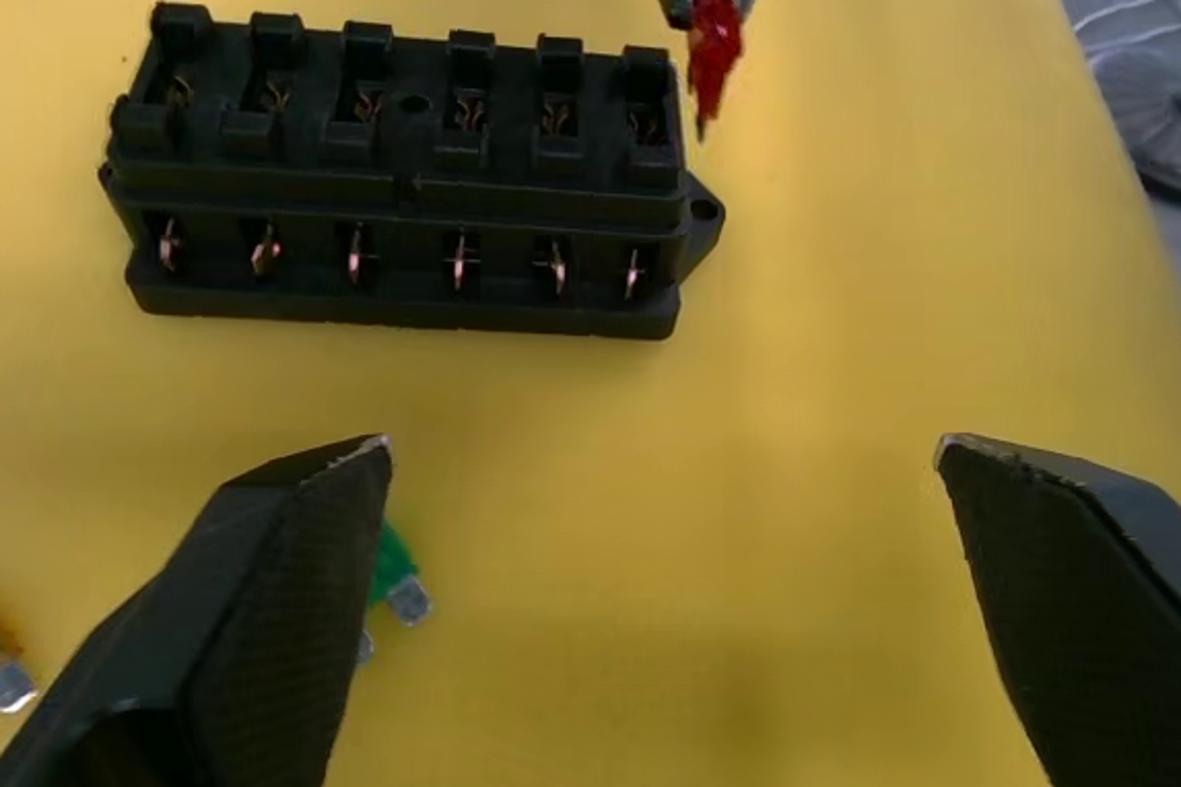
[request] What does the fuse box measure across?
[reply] My estimate is 49 mm.
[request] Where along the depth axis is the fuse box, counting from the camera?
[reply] About 128 mm.
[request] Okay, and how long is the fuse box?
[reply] Somewhere around 106 mm.
